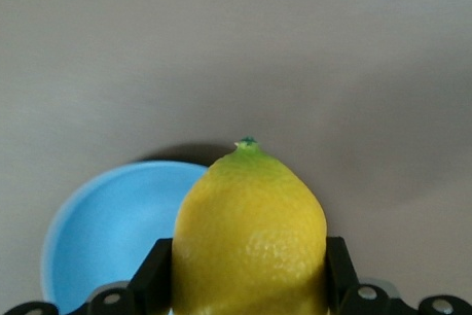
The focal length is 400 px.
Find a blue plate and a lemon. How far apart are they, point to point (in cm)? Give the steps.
Blue plate: pixel (100, 235), depth ~ 28.1 cm
Lemon: pixel (250, 246), depth ~ 12.7 cm
Difference in the image plane ~ 12.6 cm
Depth difference = 28.1 - 12.7 = 15.4 cm
Total distance = sqrt(difference in the image plane**2 + depth difference**2) = sqrt(12.6**2 + 15.4**2) = 19.9 cm
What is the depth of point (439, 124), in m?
0.253
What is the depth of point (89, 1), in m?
0.262
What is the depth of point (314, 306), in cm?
12.9
